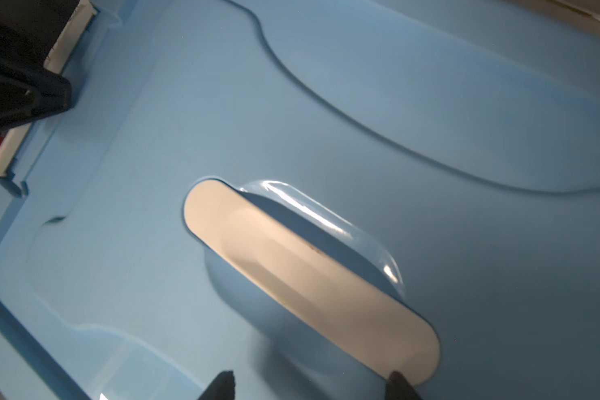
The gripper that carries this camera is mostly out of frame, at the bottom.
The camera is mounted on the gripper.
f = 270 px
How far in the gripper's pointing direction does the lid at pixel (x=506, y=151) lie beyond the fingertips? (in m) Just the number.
0.033
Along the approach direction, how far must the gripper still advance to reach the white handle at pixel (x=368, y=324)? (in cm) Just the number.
1.0
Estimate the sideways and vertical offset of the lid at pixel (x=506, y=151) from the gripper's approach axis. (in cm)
right by 6.9, then up by 6.8
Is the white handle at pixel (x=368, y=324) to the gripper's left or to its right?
right
